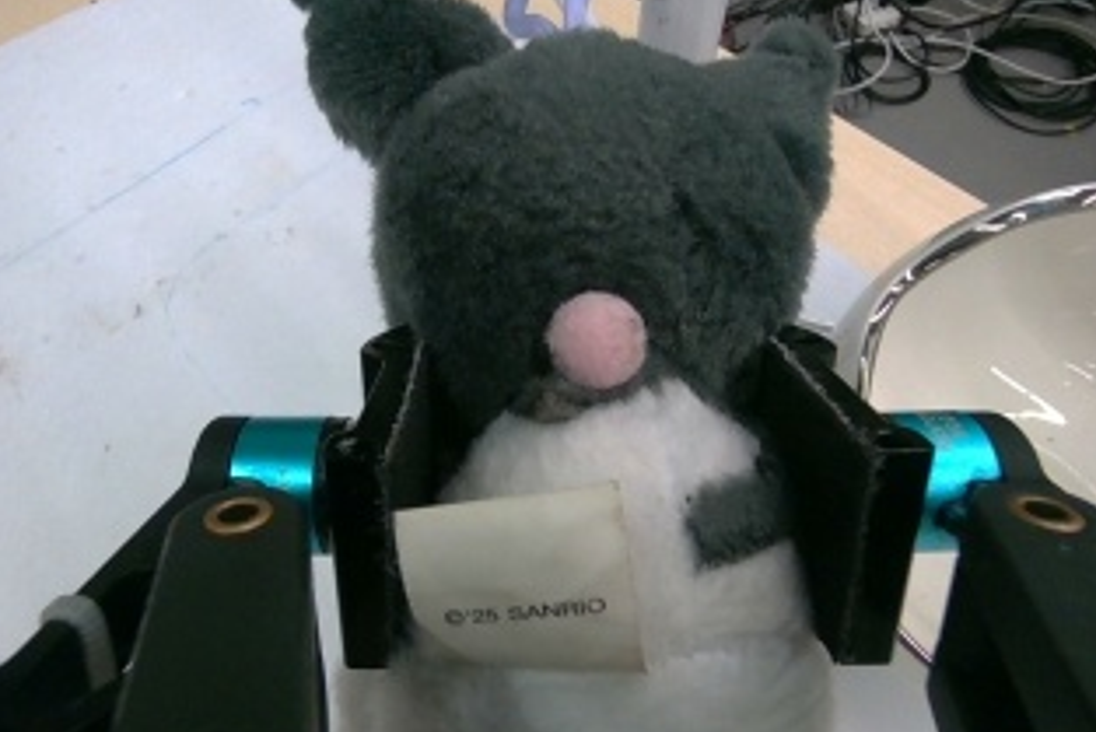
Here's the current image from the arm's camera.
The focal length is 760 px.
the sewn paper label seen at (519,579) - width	2.0 cm
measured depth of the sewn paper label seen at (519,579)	6.9 cm
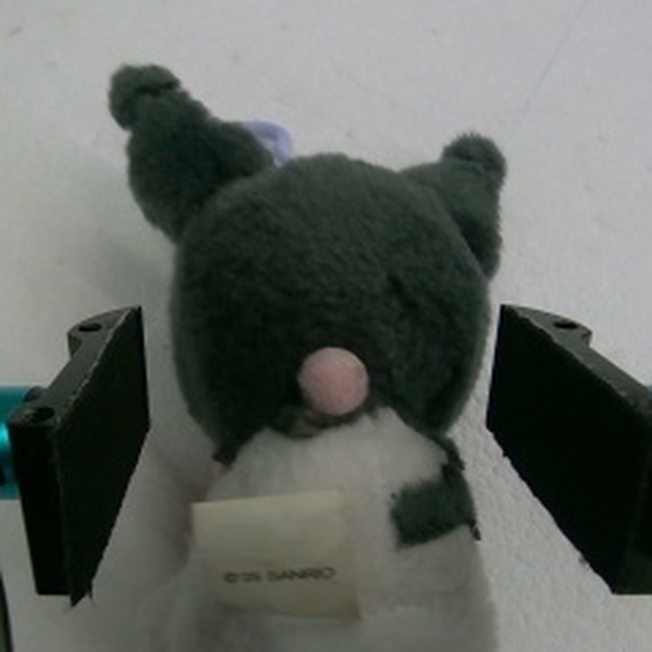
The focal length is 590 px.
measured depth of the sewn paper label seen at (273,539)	7.1 cm
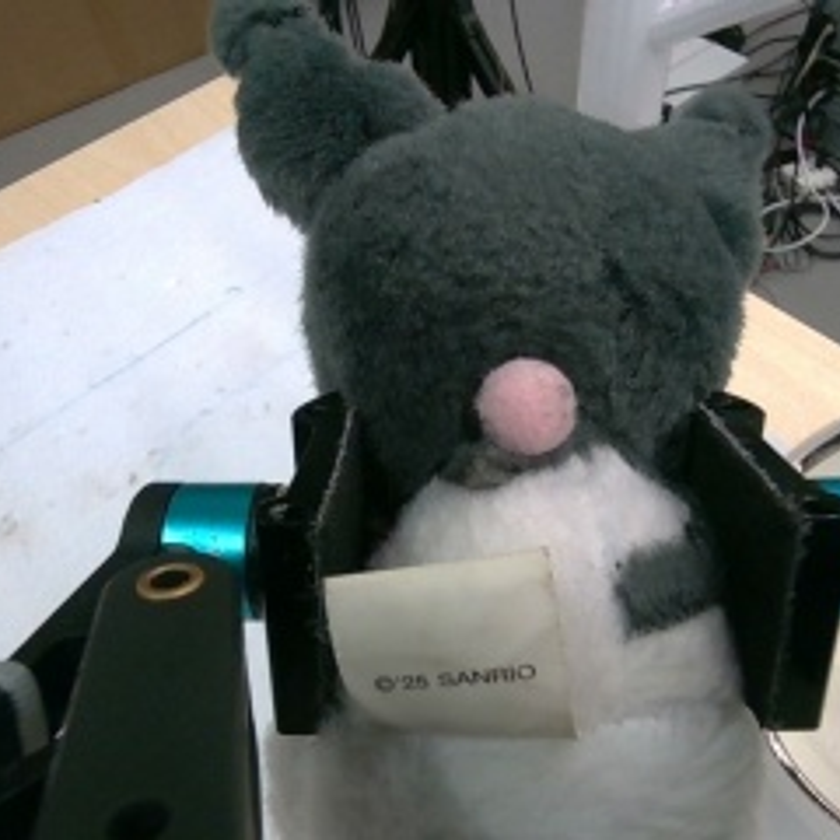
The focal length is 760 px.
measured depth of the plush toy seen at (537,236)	7.9 cm
